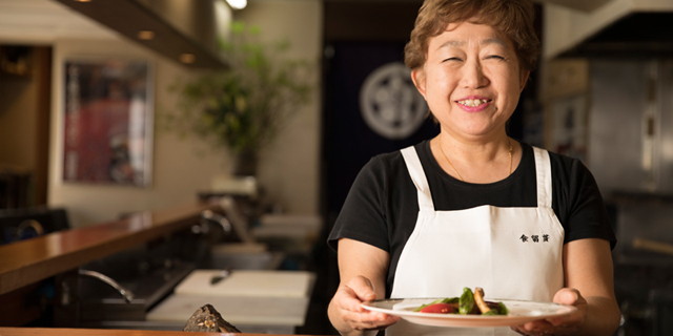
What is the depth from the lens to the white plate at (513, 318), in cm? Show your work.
Edge pixels: (362, 307), (575, 310)
Real size across the line of sight ≈ 28.6 cm
Size in the image = sqrt((575 - 362)^2 + (310 - 307)^2) = 213 px
Focal length ≈ 590 px
Depth = focal length * real size / size in the image = 590 * 28.6 / 213 = 79.2 cm
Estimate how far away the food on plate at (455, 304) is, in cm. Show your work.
Edge pixels: (414, 310), (508, 310)
Real size across the line of sight ≈ 13.1 cm
Size in the image = 508 - 414 = 94 px
Depth = focal length * real size / size in the image = 590 * 13.1 / 94 = 82.2 cm
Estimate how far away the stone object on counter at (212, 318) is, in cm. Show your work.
Edge pixels: (183, 329), (240, 331)
Real size across the line of sight ≈ 10.5 cm
Size in the image = sqrt((240 - 183)^2 + (331 - 329)^2) = 57 px
Depth = focal length * real size / size in the image = 590 * 10.5 / 57 = 108.7 cm
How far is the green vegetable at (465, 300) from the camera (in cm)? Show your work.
Edge pixels: (466, 287), (466, 314)
Real size across the line of sight ≈ 3.8 cm
Size in the image = 314 - 287 = 27 px
Depth = focal length * real size / size in the image = 590 * 3.8 / 27 = 83.0 cm
